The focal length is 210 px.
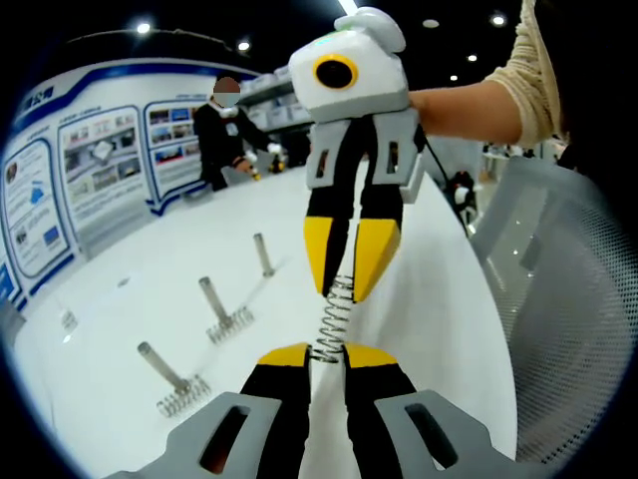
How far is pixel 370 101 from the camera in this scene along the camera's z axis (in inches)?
4.44

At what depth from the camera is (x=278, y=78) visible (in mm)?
1823

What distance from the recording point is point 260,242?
0.247 metres

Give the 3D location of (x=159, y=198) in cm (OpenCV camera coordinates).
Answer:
(-164.4, -47.1, 162.1)

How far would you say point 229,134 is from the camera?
1179 millimetres

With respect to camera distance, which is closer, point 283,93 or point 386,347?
point 386,347

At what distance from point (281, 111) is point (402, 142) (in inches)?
101.94

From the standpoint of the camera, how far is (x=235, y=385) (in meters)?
0.130

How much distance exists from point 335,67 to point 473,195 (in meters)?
1.069

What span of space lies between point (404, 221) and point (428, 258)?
0.143 meters

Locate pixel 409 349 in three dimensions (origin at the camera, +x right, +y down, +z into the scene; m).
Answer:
(0.070, 0.085, 0.146)

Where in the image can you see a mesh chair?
(558, 300)

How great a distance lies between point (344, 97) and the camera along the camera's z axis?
0.113 m

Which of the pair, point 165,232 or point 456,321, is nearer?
point 456,321

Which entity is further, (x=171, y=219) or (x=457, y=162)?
(x=457, y=162)

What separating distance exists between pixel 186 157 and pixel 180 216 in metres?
1.665

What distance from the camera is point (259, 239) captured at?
9.67 inches

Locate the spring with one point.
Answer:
(334, 312)

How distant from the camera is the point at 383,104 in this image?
113 mm
